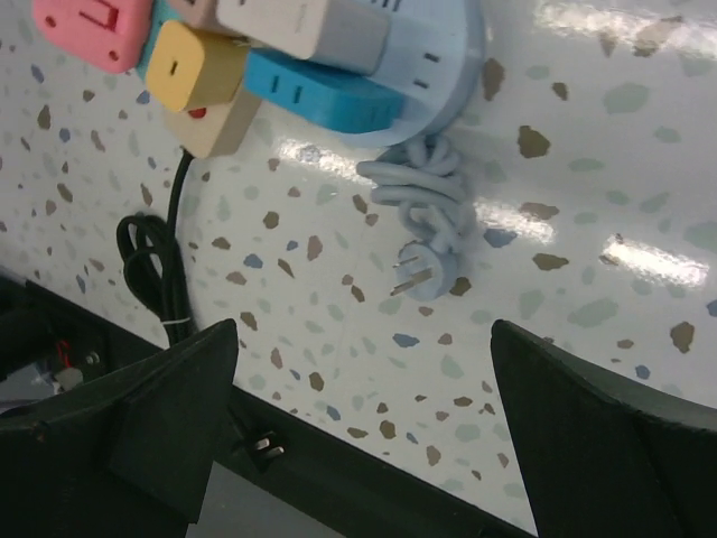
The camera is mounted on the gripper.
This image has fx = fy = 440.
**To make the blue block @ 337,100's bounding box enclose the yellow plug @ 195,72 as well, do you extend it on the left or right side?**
Left

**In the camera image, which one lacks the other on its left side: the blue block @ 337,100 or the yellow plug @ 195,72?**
The yellow plug

